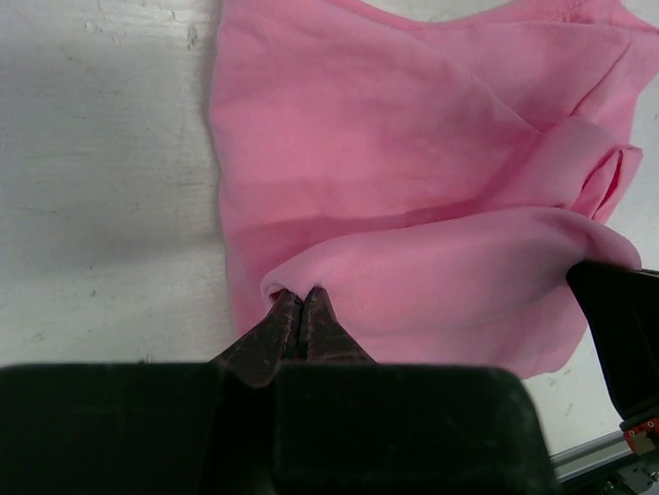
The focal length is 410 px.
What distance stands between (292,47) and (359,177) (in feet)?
0.219

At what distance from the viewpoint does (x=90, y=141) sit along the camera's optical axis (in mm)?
160

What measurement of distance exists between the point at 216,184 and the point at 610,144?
0.208m

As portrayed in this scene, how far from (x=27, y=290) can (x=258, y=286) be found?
10.0 cm

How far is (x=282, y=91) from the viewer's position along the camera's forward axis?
174mm

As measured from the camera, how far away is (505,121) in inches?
8.26

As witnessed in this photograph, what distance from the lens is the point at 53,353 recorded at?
0.613 ft

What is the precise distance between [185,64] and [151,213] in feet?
0.212

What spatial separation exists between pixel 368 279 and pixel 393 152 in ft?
0.237

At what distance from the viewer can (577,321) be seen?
246 millimetres

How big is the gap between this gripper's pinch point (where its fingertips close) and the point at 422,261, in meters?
0.060

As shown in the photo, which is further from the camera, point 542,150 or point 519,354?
point 519,354

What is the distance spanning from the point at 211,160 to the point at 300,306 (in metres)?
0.091

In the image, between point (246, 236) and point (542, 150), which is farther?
point (542, 150)

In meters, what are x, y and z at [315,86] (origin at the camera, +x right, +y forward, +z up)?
(-0.003, 0.178, 0.073)

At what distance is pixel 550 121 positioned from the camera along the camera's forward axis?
22.0cm

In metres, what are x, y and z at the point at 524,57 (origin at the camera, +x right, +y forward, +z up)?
(0.103, 0.203, 0.099)

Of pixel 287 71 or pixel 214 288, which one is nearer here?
pixel 287 71

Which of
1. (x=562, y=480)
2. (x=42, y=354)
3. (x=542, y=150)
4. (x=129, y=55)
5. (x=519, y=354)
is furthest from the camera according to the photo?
(x=562, y=480)

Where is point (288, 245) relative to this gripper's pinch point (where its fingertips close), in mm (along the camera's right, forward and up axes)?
(-11, 49, 19)

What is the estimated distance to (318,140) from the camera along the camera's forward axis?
18.8 cm

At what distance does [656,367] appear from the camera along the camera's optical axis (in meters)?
0.164

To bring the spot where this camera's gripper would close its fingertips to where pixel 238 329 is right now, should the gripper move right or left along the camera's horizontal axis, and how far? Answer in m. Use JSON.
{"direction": "left", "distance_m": 0.039}

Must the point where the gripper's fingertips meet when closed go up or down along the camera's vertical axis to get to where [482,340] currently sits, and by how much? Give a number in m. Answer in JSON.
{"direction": "down", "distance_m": 0.035}

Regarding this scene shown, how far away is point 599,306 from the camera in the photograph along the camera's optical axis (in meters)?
0.196

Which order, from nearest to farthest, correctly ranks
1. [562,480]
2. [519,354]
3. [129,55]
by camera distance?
1. [129,55]
2. [519,354]
3. [562,480]

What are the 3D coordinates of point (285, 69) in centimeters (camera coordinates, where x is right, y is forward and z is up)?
(-1.5, 17.0, 7.7)
